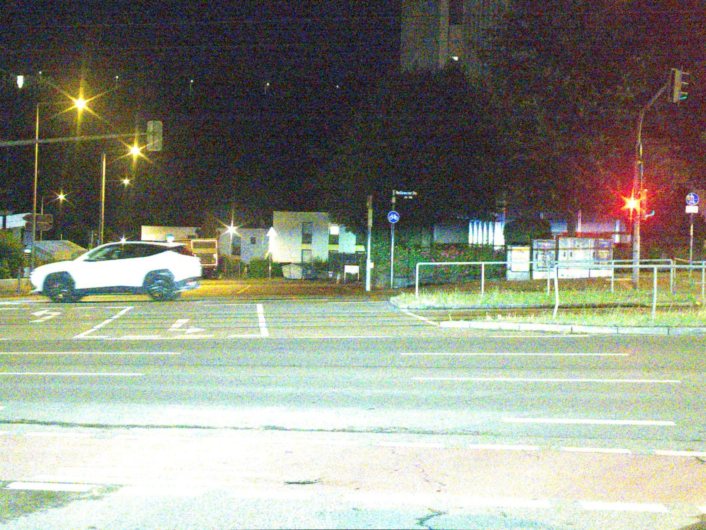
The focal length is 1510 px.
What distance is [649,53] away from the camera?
56620 mm

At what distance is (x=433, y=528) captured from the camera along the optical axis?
8.42m

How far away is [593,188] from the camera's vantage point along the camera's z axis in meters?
51.0

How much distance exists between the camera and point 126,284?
40.1m

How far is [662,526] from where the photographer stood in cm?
868

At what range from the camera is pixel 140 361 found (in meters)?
19.0

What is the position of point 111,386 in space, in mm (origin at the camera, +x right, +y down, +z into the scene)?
(-2558, 1275, 16007)

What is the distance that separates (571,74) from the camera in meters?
63.2

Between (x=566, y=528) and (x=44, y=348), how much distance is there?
46.6ft

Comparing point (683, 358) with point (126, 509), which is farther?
point (683, 358)

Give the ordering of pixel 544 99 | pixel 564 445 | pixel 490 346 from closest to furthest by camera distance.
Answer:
pixel 564 445 < pixel 490 346 < pixel 544 99

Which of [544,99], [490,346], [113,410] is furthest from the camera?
[544,99]

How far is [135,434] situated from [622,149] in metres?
40.7

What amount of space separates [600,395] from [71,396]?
5406 millimetres

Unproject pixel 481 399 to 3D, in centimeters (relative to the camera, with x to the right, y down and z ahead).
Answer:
(131, 135, 1535)

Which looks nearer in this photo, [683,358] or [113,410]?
[113,410]

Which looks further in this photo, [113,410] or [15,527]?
[113,410]

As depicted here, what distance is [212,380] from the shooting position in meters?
16.8

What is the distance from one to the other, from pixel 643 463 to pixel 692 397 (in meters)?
4.74

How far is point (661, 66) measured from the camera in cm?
5214

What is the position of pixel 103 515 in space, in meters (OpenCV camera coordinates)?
(-1.42, 1.41, 8.58)

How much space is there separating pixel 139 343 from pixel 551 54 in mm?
35276

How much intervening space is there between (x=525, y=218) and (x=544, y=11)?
12.6m
